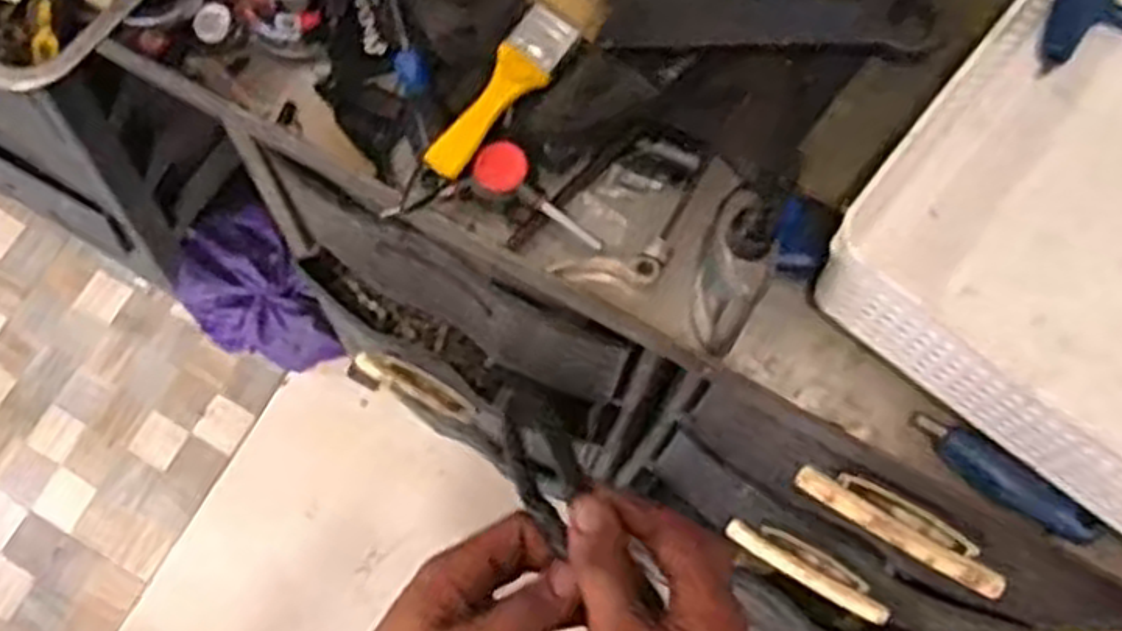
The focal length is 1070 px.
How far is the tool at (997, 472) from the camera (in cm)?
57.4
